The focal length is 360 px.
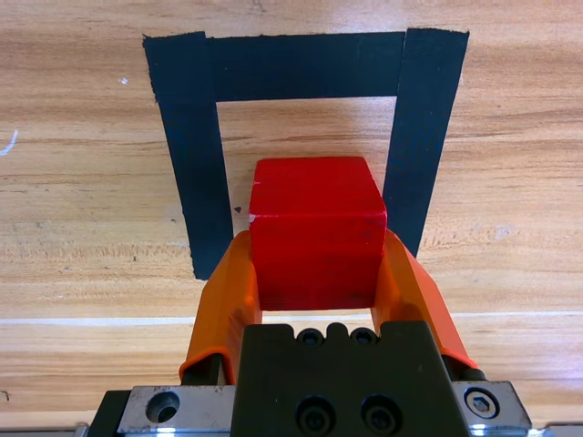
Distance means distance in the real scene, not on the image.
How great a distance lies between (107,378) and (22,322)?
59mm

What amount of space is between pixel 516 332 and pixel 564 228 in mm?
70

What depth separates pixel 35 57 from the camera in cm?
11.5

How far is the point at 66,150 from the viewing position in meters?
0.133

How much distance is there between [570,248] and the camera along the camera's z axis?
16.0 cm

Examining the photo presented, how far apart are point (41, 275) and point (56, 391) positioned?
0.338ft

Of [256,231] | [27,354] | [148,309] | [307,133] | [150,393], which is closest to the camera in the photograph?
[150,393]

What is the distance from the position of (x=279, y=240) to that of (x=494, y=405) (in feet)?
0.214

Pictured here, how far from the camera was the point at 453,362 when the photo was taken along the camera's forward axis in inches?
3.36

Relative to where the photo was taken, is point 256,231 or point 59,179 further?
point 59,179

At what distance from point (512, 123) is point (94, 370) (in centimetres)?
24.8

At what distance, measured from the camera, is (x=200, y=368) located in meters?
0.085

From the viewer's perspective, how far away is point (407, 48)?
114 mm

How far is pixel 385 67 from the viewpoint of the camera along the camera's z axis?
0.117 meters

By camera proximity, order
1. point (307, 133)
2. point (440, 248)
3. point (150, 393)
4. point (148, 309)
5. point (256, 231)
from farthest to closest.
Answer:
point (148, 309) → point (440, 248) → point (307, 133) → point (256, 231) → point (150, 393)

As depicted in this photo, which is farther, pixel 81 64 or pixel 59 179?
pixel 59 179

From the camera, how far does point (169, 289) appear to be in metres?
0.174

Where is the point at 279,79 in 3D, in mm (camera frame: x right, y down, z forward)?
(-4, -47, 119)

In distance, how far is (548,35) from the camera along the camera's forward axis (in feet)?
0.366

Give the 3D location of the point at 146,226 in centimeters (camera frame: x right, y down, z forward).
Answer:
(-6.2, 0.2, 15.3)

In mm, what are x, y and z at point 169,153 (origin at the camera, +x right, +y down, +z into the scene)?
(-45, -25, 134)

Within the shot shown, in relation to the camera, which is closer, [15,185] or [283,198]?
[283,198]

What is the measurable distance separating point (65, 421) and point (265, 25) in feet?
0.926
